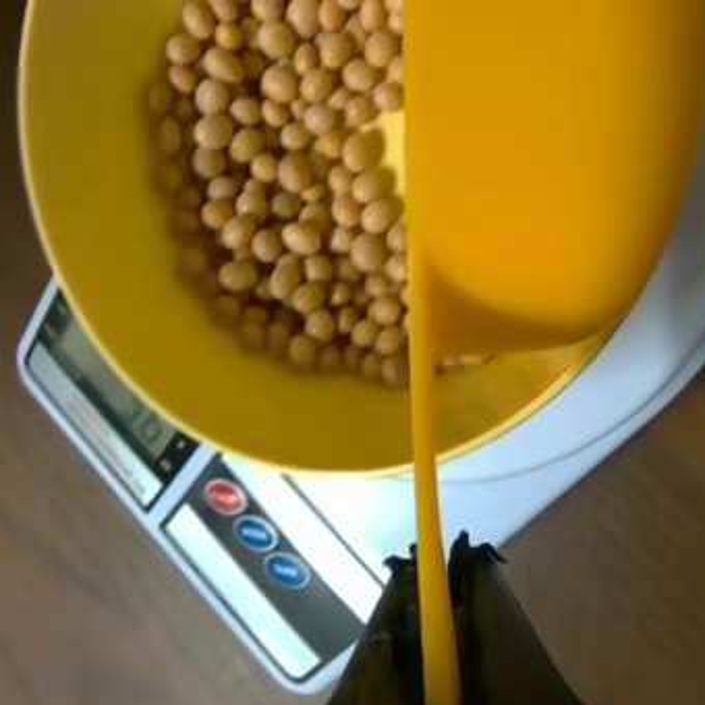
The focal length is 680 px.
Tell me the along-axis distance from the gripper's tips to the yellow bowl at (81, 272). 53 mm
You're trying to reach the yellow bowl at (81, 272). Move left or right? left
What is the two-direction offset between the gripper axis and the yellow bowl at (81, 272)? 66 mm to the left / 35 mm up
